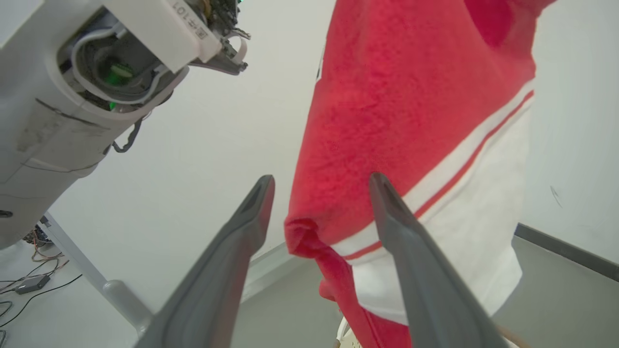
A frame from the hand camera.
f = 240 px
**Question:** Can you tell how far pixel 572,235 is from the camera?
**Answer:** About 560 millimeters

**Question:** More than 260 millimeters between the camera and pixel 579,128?
**Answer:** Yes

**Question:** Estimate how far from the lens pixel 210,220 is.
**Answer:** About 618 millimeters

**Question:** Pixel 87,214 is how far from the camera?
**Answer:** About 528 millimeters

**Question:** Is pixel 247,82 at less than 900 millimeters from the camera?
**Answer:** Yes

**Question:** Less than 1000 millimeters from the camera: is that where pixel 572,177 is?
**Answer:** Yes

**Question:** Is the gap between the camera and pixel 185,209 smaller than 1000 millimeters?
**Answer:** Yes

